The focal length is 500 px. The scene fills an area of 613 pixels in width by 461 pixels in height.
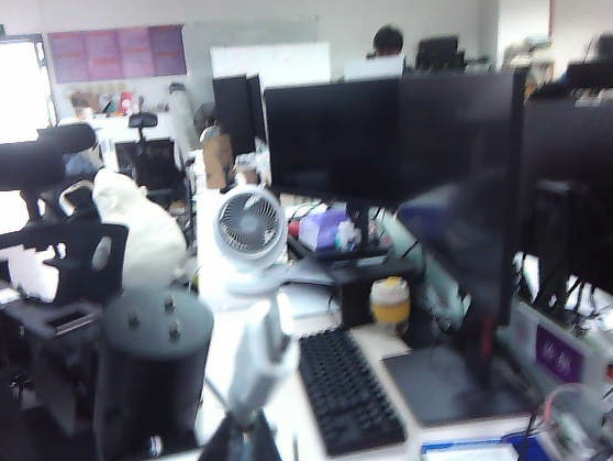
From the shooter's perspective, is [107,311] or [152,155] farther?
[152,155]

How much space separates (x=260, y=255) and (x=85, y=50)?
447.9 cm

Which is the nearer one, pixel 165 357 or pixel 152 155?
pixel 165 357

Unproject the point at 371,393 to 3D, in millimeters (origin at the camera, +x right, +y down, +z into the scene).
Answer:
(120, 300, 930)

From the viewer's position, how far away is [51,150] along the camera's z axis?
4.688 feet

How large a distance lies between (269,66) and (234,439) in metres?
5.17

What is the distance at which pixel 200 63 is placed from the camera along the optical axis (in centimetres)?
500.8

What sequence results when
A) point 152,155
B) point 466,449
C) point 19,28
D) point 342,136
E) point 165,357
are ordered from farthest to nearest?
1. point 19,28
2. point 152,155
3. point 342,136
4. point 466,449
5. point 165,357

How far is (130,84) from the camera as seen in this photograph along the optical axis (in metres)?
5.07

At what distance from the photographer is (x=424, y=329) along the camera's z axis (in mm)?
1194

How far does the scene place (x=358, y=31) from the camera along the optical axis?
16.384 ft

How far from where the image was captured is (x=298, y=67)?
497.4 centimetres

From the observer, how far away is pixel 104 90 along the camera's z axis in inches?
199.34

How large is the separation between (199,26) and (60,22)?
137.6 cm

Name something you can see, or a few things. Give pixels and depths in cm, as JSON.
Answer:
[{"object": "keyboard", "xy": [352, 394], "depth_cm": 93.6}]

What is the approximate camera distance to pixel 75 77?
5032 mm

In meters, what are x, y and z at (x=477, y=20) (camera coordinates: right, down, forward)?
(1.696, -2.085, 4.994)

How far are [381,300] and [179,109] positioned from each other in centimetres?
435.1
